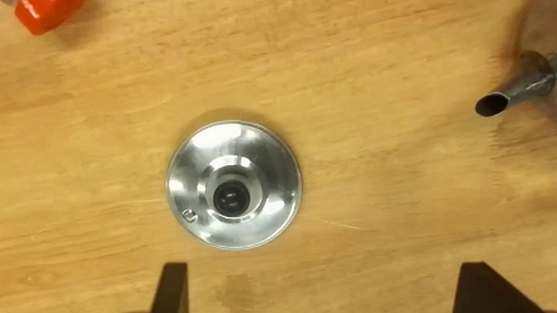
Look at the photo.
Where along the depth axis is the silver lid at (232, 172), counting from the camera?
34.1 cm

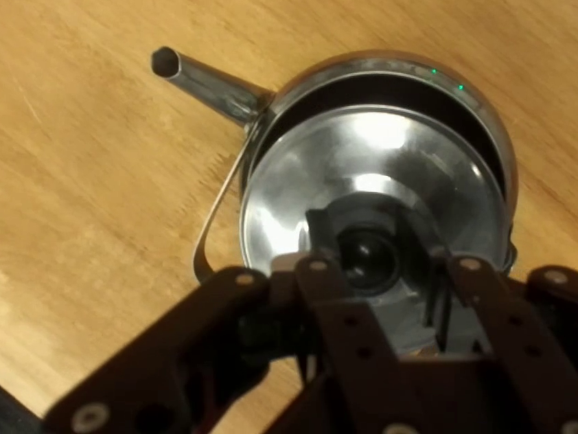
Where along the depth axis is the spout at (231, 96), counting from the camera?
20.7 cm

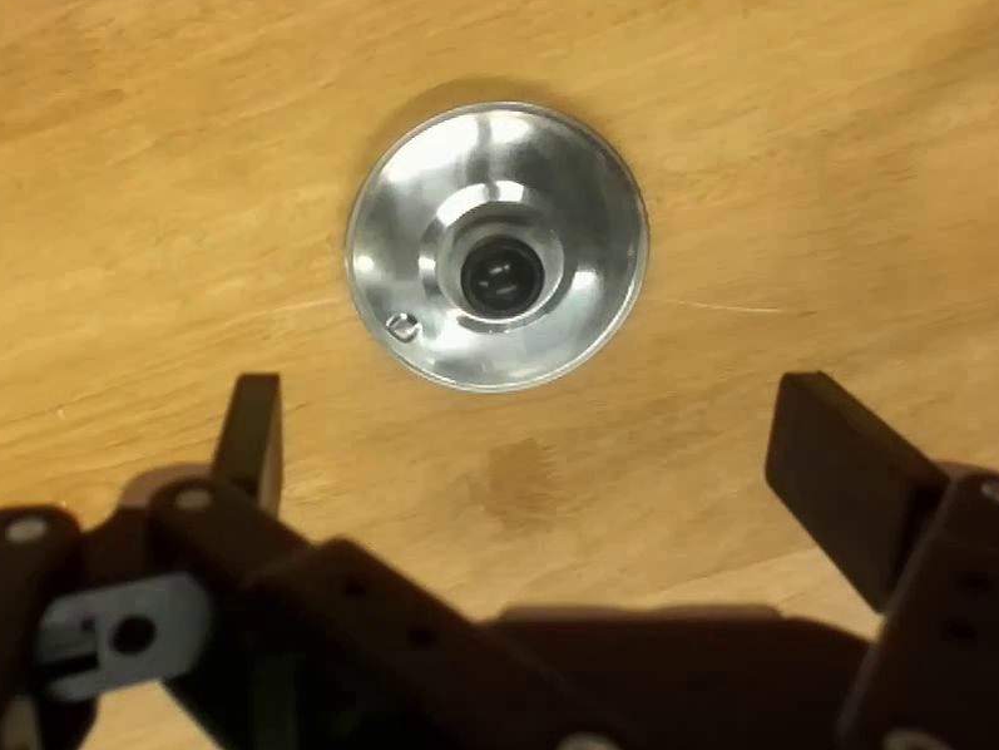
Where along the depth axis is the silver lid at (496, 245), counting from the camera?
27.2 cm

